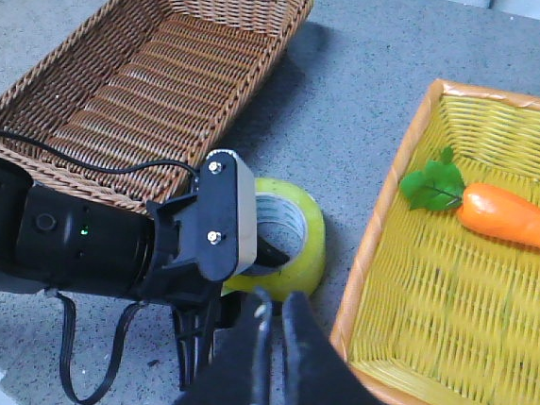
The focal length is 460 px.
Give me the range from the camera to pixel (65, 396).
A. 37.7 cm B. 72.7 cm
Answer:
A
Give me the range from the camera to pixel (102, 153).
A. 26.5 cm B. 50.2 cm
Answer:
B
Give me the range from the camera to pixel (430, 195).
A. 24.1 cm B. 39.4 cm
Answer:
B
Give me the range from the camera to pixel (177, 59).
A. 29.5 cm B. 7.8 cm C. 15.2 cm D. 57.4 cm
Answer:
D
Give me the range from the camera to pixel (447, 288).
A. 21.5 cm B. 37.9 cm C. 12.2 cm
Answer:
B
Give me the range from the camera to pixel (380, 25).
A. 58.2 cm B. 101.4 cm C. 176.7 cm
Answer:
A
